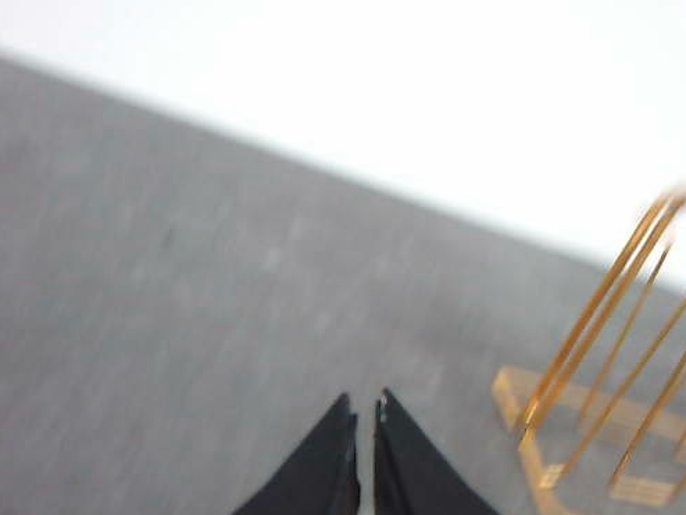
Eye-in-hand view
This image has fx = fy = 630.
camera proximity the spot at x=382, y=214 vs the spot at x=583, y=196: the spot at x=382, y=214
estimated 3D distance, the spot at x=470, y=217 to the spot at x=300, y=218: 9.2in
distance camera to the spot at x=470, y=217: 27.0in
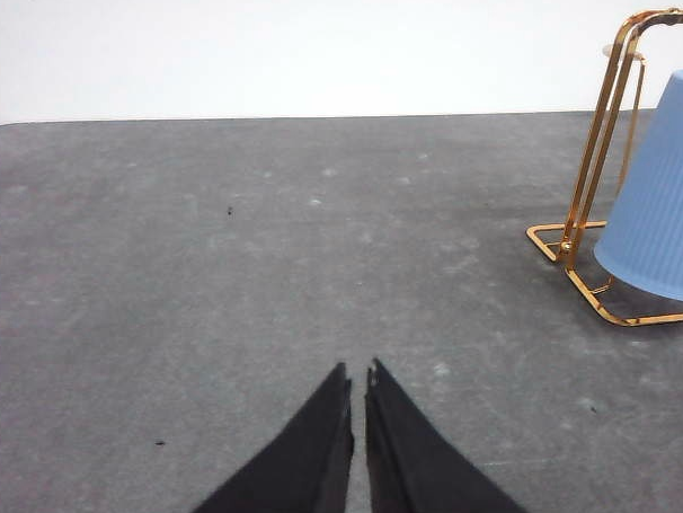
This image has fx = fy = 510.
camera proximity the spot at x=262, y=200 vs the spot at x=272, y=298: the spot at x=272, y=298
estimated 3D distance, the spot at x=262, y=200 to the spot at x=617, y=229: 12.0in
distance camera to the spot at x=632, y=335: 12.4in
